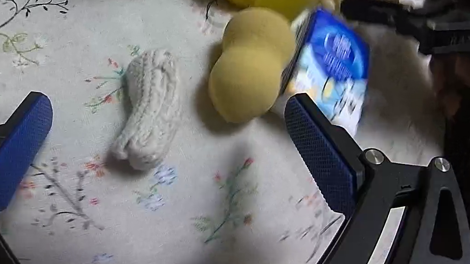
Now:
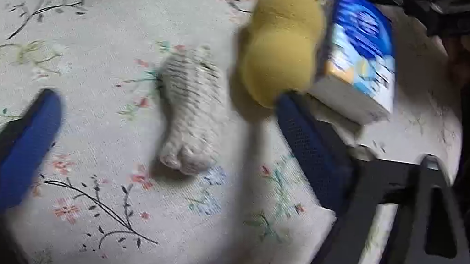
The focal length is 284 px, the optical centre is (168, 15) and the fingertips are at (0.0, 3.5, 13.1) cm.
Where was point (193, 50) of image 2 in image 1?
[154, 54]
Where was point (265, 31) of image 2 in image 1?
[235, 47]
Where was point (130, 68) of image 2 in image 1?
[101, 66]
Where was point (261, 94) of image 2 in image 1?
[224, 107]
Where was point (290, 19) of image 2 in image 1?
[261, 37]
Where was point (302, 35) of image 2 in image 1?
[271, 53]
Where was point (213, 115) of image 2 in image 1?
[162, 115]
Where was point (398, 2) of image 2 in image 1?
[390, 20]
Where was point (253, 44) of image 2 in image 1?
[222, 58]
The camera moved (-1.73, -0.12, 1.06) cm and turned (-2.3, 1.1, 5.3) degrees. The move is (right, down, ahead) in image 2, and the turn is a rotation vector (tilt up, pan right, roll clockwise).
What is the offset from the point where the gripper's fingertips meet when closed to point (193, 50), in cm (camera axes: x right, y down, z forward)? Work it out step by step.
Same point in image 1: (154, 54)
Lens distortion: small
Without the rotation = (154, 54) rotated by (2.3, -1.1, -5.3) degrees = (152, 44)
Shift in x = 152 - 193 = -41 px
Pixels from centre = 152 - 168 = -16 px
Depth = (focal length · move right - pixels from centre · move ahead) / shift = (284 · (-1.73) - (-16) · 1.06) / (-41) = (-491.32 - (-16.96)) / (-41) = -474.36 / (-41) = 11.6 cm
Right of the camera = (x - centre x) · depth / focal length = (193 - 168) · 11.6 / 284 = 1.0 cm
Down from the camera = (y - centre y) · depth / focal length = (50 - 15) · 11.6 / 284 = 1.4 cm
From the fingertips = (right, down, depth) - fingertips = (1.0, 1.4, 11.6) - (0.0, 3.5, 13.1) = (1.0, -2.1, -1.5) cm
Between the fingers? no
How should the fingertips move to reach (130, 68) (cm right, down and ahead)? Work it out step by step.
Same point in image 1: (101, 66)
Lens distortion: small
Without the rotation = (101, 66) rotated by (2.3, -1.1, -5.3) degrees = (100, 61)
Shift in x = 100 - 130 = -30 px
Pixels from centre = 100 - 168 = -68 px
Depth = (focal length · move right - pixels from centre · move ahead) / shift = (284 · (-1.73) - (-68) · 1.06) / (-30) = (-491.32 - (-72.08)) / (-30) = -419.24 / (-30) = 14.0 cm
Right of the camera = (x - centre x) · depth / focal length = (130 - 168) · 14.0 / 284 = -1.9 cm
Down from the camera = (y - centre y) · depth / focal length = (68 - 15) · 14.0 / 284 = 2.6 cm
From the fingertips = (right, down, depth) - fingertips = (-1.9, 2.6, 14.0) - (0.0, 3.5, 13.1) = (-1.9, -0.9, 0.9) cm
Between the fingers? maybe
